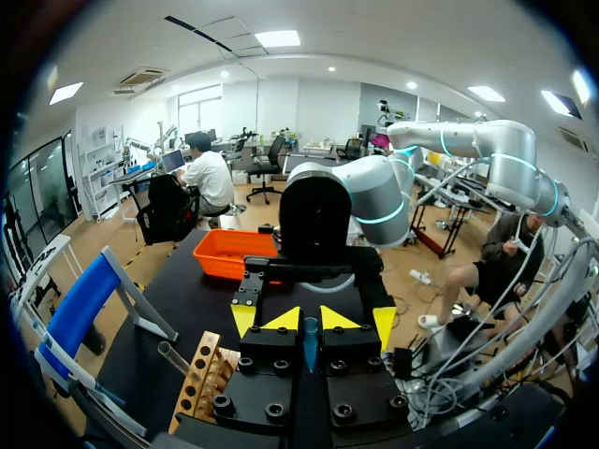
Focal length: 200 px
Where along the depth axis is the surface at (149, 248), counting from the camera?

1.81 meters

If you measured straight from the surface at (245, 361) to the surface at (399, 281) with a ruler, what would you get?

1.87 meters

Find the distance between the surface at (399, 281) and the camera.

1.69 meters

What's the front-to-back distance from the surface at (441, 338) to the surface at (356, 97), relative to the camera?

3.29 meters

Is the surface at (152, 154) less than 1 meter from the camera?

no

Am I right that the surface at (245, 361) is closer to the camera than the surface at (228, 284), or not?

yes

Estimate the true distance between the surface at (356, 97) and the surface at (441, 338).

5.25 meters

